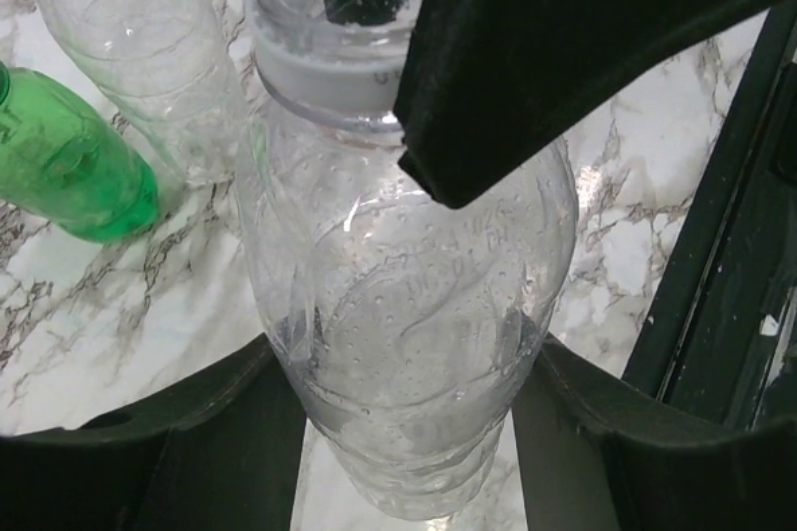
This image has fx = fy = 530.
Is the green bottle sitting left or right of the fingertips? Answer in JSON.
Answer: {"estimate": "left"}
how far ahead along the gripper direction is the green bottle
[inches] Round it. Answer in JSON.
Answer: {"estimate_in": 4}
